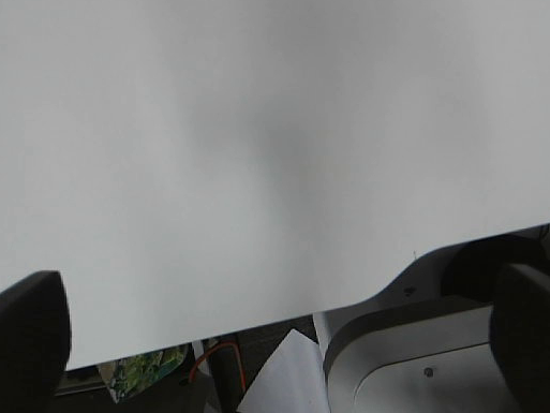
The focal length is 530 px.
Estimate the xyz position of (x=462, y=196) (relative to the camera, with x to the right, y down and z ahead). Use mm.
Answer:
(109, -6, 309)

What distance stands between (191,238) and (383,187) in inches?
4.58

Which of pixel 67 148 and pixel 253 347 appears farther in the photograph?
pixel 253 347

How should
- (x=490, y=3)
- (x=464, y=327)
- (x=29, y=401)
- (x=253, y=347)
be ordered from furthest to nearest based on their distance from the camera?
1. (x=253, y=347)
2. (x=464, y=327)
3. (x=490, y=3)
4. (x=29, y=401)

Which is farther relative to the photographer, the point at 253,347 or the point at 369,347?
the point at 253,347

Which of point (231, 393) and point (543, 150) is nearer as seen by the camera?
point (543, 150)

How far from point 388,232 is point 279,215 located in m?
0.065

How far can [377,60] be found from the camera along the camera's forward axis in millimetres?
291

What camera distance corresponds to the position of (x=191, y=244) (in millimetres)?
315

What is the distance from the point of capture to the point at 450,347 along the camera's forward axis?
1.669 ft

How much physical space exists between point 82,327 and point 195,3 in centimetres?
20.1

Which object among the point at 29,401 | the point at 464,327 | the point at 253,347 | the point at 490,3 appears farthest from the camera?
the point at 253,347

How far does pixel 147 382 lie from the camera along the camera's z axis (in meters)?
0.894

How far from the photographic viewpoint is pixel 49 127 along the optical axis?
29.9 cm

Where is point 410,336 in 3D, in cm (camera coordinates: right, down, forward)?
(13.0, 12.4, 52.0)

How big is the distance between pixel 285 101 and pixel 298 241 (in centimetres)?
8.3

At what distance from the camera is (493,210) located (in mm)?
311

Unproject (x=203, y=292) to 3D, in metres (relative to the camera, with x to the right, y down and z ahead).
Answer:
(-0.043, 0.051, 0.322)

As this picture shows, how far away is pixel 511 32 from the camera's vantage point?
28.8 cm

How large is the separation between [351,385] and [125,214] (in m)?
0.311

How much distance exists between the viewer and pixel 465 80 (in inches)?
11.56

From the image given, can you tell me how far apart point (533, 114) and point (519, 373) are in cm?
22.6

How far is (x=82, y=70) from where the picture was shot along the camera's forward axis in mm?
292
